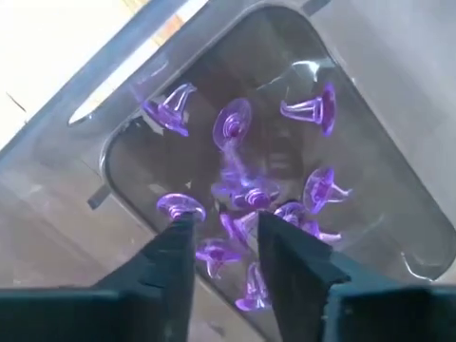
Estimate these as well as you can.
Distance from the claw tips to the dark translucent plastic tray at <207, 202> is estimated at 5.2 centimetres.
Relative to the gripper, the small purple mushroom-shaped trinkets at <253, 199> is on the right.
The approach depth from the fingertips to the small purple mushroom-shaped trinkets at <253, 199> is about 4.9 centimetres.
